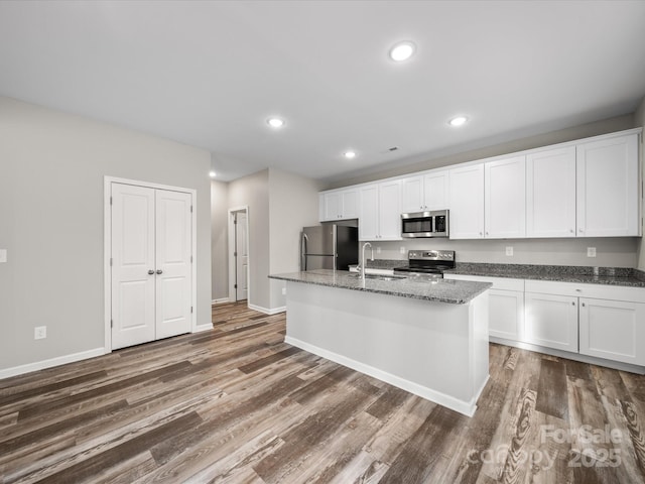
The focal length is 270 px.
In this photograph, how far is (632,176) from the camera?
2.78 m

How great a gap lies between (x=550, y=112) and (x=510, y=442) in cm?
320

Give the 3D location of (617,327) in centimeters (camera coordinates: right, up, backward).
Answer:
(291, -84, -265)

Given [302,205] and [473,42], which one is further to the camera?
[302,205]

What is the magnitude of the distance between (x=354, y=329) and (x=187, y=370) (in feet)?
5.76

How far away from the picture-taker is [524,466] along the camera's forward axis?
4.99 ft

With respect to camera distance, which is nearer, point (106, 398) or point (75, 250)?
point (106, 398)

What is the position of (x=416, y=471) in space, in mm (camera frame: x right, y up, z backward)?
(527, -1283, -1500)

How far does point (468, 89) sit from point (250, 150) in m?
2.94

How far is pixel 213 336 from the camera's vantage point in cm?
378

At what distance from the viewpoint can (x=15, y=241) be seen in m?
2.67

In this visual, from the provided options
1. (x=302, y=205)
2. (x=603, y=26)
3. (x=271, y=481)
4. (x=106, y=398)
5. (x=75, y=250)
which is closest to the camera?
(x=271, y=481)

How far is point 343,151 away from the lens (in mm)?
4215

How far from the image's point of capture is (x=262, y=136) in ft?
11.7

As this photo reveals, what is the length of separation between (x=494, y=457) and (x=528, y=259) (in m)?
2.92

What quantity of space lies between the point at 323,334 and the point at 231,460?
1.58 meters

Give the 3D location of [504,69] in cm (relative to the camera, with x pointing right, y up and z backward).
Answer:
(149, 141, -219)

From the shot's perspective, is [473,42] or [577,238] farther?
[577,238]

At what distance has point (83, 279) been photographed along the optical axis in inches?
119

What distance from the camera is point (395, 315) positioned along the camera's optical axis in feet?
7.89

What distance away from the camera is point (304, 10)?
165 cm

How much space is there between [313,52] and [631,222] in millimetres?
3591

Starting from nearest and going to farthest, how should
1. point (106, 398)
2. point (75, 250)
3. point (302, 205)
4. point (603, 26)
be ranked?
1. point (603, 26)
2. point (106, 398)
3. point (75, 250)
4. point (302, 205)
